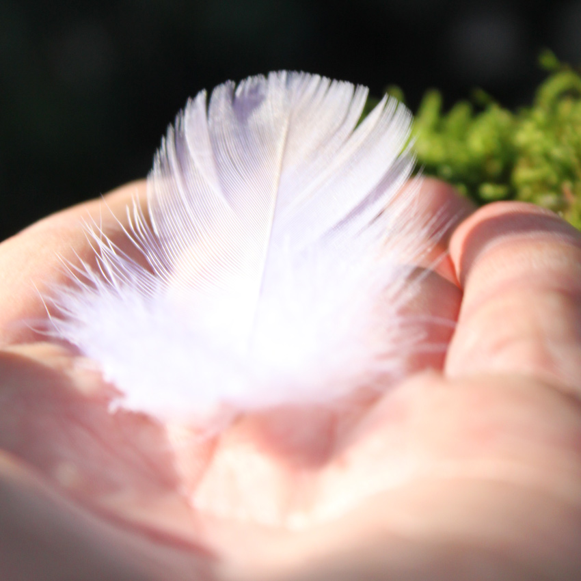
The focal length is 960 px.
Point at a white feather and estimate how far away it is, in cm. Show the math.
Pixel: (257, 255)
Endpoints: (117, 402), (399, 104)
Size in pixels = √((399 − 117)² + (402 − 104)²) = 410 px
Physical size ≈ 6.3 cm
Depth = focal length × physical size / size in pixels = 960 × 6.3 / 410 = 14.8 cm
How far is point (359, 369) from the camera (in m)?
0.129
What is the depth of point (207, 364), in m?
0.131
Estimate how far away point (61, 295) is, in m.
0.147
